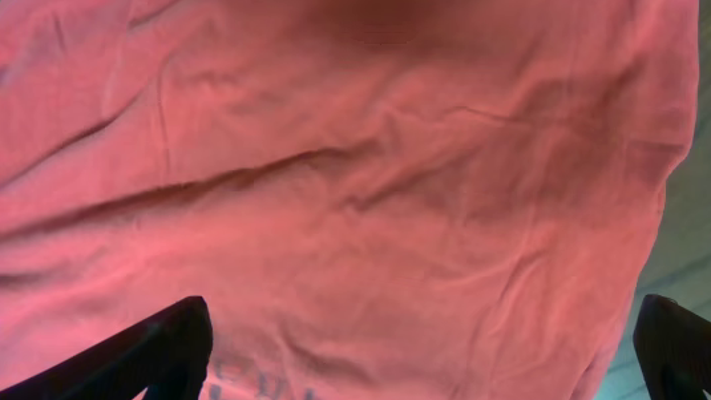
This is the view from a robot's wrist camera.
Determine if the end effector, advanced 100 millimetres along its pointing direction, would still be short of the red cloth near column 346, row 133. yes
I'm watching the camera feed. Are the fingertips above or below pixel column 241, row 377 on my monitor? above
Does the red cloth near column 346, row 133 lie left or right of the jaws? left
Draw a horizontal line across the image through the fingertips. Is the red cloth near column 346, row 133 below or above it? above
